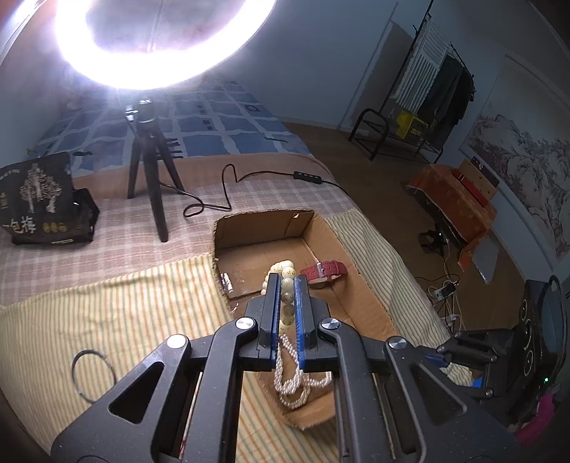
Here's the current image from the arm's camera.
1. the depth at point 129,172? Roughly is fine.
29 centimeters
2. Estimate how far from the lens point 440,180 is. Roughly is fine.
127 centimeters
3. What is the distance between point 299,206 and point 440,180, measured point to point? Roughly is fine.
139 centimeters
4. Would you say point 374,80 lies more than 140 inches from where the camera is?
No
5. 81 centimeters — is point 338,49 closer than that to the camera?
No
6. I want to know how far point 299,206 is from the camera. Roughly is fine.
44 centimeters
